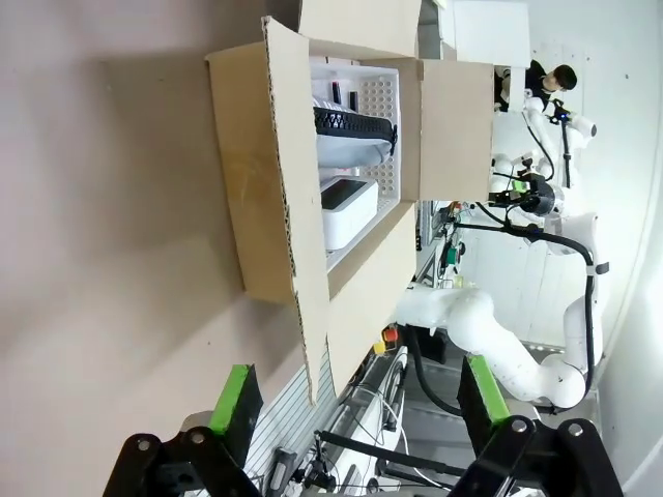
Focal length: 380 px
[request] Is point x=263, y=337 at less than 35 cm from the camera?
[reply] no
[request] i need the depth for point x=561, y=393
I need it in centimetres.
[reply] roughly 81.0 cm
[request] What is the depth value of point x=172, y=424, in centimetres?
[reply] roughly 32.2 cm
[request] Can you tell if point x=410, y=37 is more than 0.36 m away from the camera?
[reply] yes
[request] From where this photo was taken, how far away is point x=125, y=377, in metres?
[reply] roughly 0.270 m
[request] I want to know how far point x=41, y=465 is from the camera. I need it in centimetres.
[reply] roughly 19.0 cm
